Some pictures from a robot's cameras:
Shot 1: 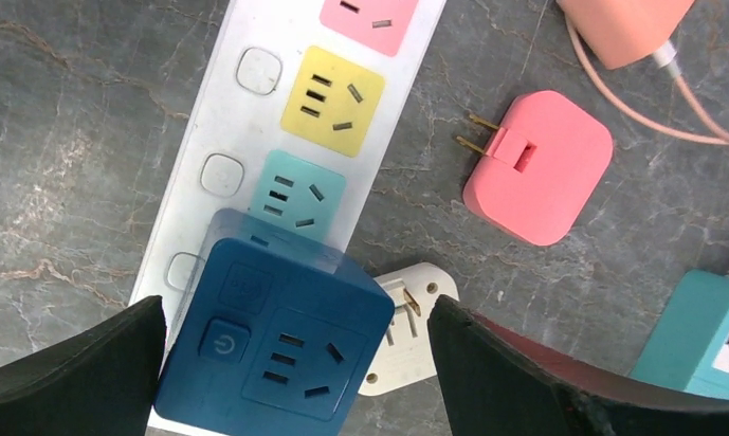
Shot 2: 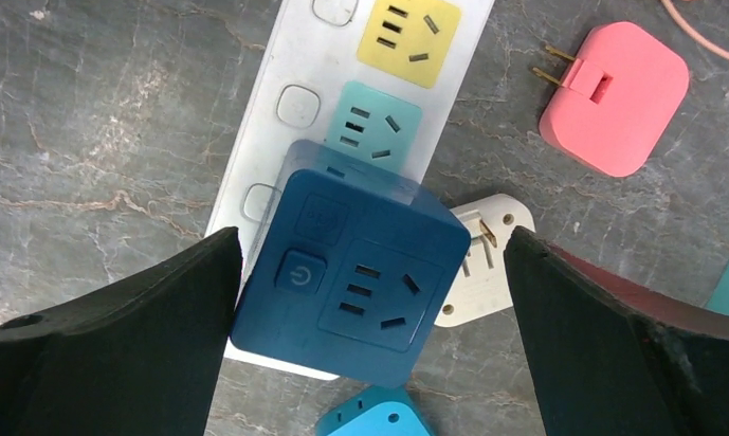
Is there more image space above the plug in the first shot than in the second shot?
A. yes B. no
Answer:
A
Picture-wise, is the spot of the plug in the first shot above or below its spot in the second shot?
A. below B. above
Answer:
A
